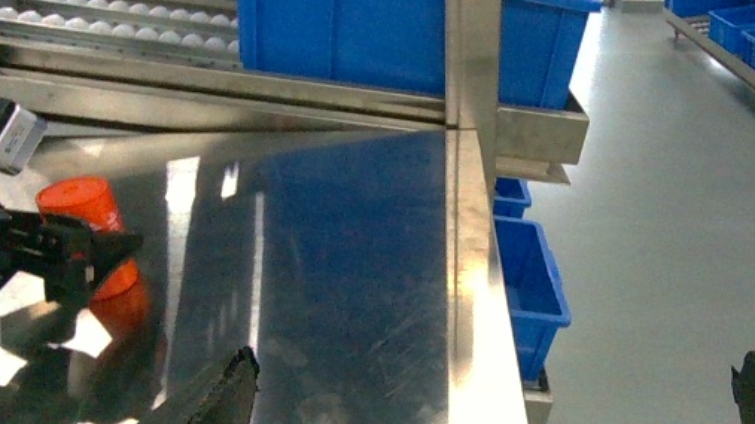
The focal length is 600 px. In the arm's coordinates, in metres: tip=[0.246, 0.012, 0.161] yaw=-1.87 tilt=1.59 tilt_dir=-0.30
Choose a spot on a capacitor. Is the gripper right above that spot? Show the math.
Capacitor: pixel (78, 203)
Going straight down, the gripper lands: below the image
Error right in the image ≈ -0.266 m
Error up in the image ≈ 0.292 m
Image right, in the arm's axes = (cos(yaw), sin(yaw)) = (cos(-1.87), sin(-1.87)) = (-0.295, -0.956)
Image up, in the arm's axes = (-sin(yaw), cos(yaw)) = (0.956, -0.295)
Move = error right × image right + error up × image up = -0.266 × (-0.295, -0.956) + 0.292 × (0.956, -0.295) = (0.358, 0.168) m
Target = tip + move = (0.246, 0.012) + (0.358, 0.168) = (0.604, 0.180) m
Distance to move = √(0.358² + 0.168²) = 0.395 m
Lined up (within 0.02 m)? 0.395 ≥ 0.02, so no
